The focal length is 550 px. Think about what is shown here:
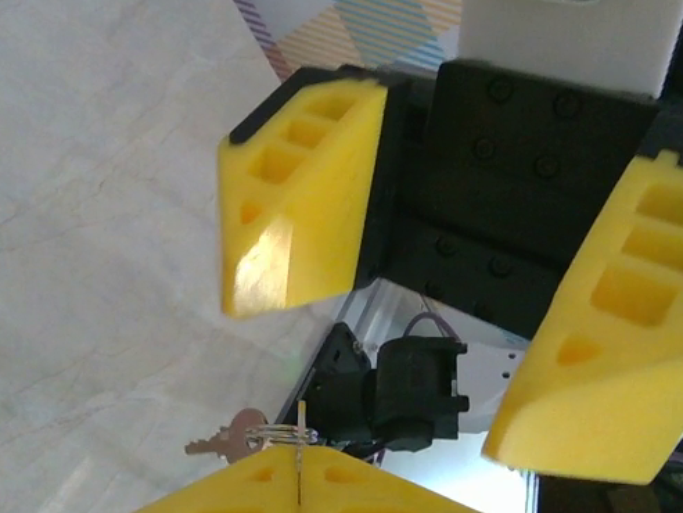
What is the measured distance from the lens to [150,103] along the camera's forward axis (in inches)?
17.81

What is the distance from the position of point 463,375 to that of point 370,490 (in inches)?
15.12

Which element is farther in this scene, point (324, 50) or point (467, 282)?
point (324, 50)

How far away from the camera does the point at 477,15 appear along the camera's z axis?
13.8 cm

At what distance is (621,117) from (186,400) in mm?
354

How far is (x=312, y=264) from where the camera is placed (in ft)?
0.416

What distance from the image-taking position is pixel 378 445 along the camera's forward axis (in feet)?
1.524

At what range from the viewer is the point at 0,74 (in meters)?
0.345

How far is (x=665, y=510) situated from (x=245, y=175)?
3434mm

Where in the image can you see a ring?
[272,431]

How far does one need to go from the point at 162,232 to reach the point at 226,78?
0.206 meters

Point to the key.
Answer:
[223,440]

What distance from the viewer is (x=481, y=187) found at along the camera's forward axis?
149 millimetres

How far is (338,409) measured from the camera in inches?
19.01

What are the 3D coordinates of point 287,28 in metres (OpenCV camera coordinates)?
(-0.066, -0.277, 0.664)

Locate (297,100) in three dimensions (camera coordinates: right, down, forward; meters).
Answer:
(-0.011, -0.037, 0.129)

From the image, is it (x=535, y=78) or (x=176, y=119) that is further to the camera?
(x=176, y=119)

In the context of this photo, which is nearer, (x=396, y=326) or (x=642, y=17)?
(x=642, y=17)

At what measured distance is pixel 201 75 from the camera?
519 mm
